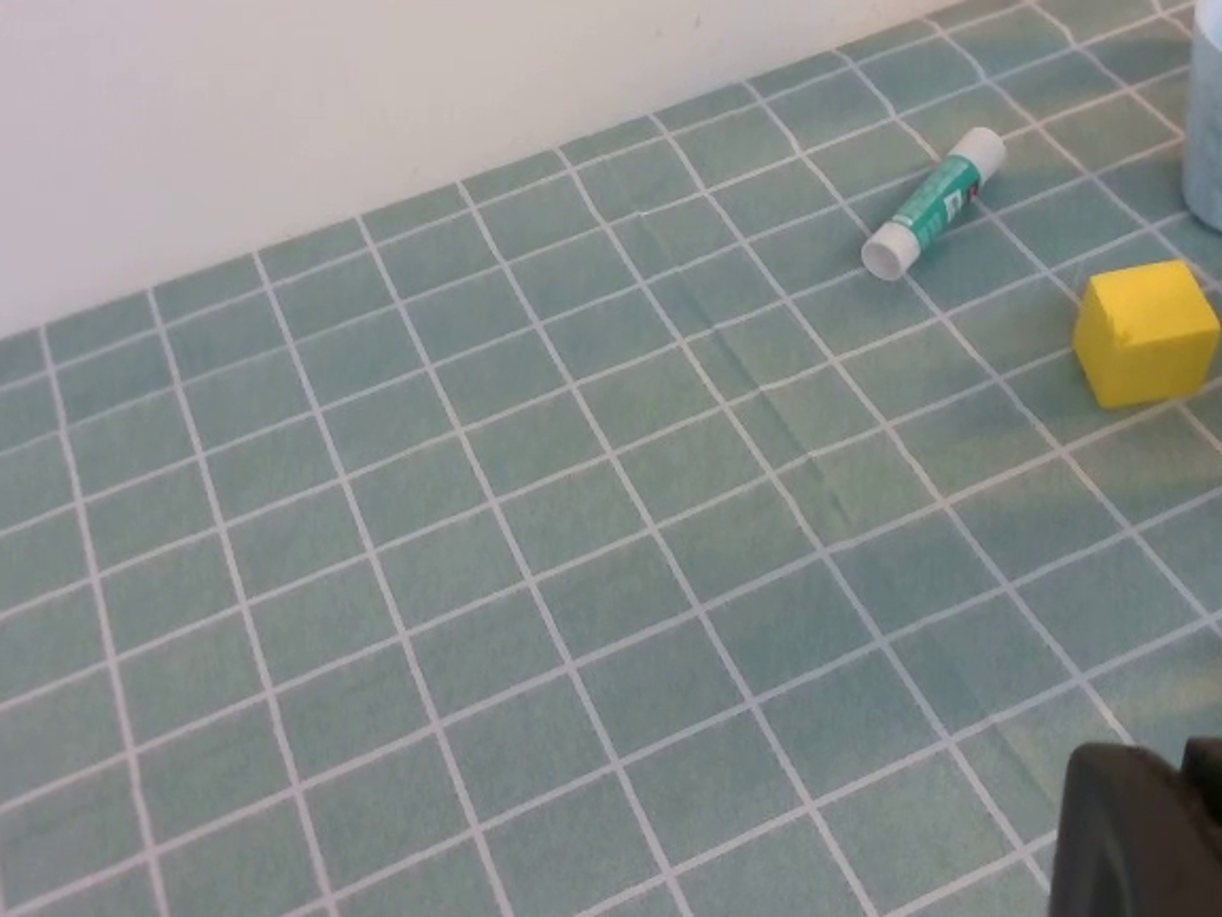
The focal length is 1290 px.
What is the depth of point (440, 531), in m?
0.474
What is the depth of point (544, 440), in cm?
49.5
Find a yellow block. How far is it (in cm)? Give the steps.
Location: (1148, 332)
Opposite edges: (1074, 346), (1216, 321)
Apparent span = √((1216 − 1074)² + (346 − 321)²) = 144 px
Real span ≈ 5.1 cm
Distance = focal length × real span / apparent span = 1290 × 5.1 / 144 = 45.7 cm
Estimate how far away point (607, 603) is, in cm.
44.5
